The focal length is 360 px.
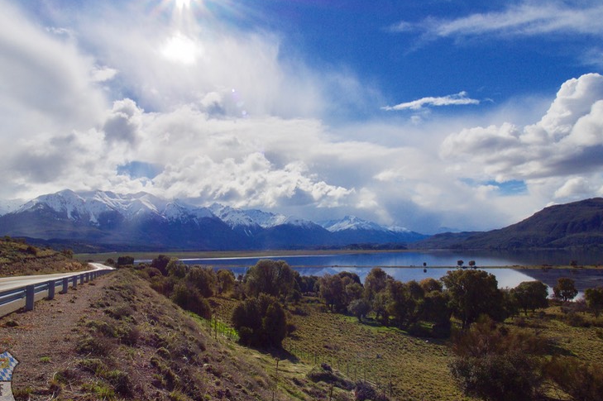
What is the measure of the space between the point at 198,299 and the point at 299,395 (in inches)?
934

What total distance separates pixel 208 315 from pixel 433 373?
22.8 meters

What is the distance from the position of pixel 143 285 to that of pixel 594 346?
171 feet

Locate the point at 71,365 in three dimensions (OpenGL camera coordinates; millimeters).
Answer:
(-4746, -3417, -7088)

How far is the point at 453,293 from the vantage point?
58.2 meters

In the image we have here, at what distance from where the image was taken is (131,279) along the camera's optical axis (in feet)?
96.3

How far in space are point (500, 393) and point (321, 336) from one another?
2250 centimetres

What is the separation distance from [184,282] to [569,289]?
81.3 meters

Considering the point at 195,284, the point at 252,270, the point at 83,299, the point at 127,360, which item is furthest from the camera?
the point at 252,270

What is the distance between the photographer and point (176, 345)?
12.2 m

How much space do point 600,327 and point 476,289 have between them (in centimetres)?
2073

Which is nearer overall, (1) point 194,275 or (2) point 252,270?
(1) point 194,275

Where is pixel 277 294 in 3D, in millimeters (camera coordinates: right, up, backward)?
(-4400, -17201, -63314)

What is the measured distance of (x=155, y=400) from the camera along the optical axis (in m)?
7.36

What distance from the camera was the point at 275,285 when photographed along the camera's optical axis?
6260cm

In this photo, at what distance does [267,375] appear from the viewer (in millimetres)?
17103

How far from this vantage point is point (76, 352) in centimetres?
801

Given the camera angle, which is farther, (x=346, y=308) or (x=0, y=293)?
(x=346, y=308)

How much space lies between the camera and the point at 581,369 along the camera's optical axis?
22.9 metres

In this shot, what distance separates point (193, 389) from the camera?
9.32 metres

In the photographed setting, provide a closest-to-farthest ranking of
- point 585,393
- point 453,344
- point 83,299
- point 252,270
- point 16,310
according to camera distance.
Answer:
1. point 16,310
2. point 83,299
3. point 585,393
4. point 453,344
5. point 252,270

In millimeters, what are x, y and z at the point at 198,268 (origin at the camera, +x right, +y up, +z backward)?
(-16595, -11056, -56118)
